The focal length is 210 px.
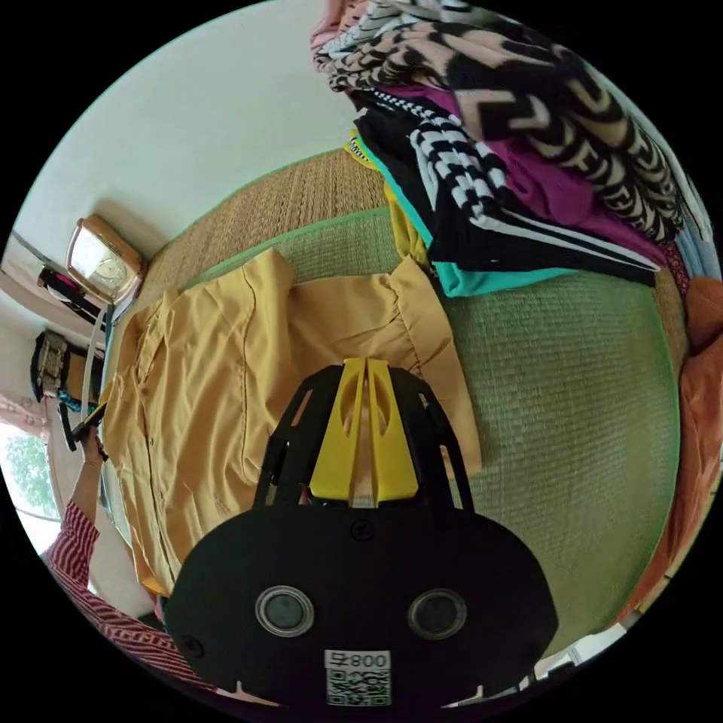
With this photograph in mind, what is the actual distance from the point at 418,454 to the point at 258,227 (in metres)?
0.459

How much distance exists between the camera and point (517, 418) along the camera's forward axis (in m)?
0.168

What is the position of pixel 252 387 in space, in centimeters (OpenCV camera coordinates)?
(-14.0, 2.4, 24.4)

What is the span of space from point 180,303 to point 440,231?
1.514ft

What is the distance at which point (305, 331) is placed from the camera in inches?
9.35

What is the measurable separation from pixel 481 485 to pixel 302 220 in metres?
0.442

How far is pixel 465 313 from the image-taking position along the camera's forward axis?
0.660 feet

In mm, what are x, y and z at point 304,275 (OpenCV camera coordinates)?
(-82, -127, 269)

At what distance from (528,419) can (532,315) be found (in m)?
0.109

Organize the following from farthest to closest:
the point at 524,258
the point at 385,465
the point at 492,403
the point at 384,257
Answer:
the point at 384,257
the point at 492,403
the point at 524,258
the point at 385,465

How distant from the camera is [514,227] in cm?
8.1

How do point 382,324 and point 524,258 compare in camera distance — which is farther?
point 382,324

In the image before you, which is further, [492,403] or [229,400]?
[229,400]

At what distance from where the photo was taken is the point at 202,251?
378mm

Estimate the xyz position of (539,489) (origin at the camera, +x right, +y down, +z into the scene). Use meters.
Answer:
(0.172, 0.119, 0.145)

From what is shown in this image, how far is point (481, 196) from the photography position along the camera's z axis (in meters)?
0.072

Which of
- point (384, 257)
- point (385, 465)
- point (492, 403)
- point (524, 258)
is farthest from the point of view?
point (384, 257)

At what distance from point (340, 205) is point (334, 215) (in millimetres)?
26

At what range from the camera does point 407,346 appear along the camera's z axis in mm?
206

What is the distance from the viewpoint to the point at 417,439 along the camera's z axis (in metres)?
0.075

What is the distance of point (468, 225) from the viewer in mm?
91

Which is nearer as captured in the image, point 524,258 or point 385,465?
point 385,465

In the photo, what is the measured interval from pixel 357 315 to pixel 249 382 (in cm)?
15.9
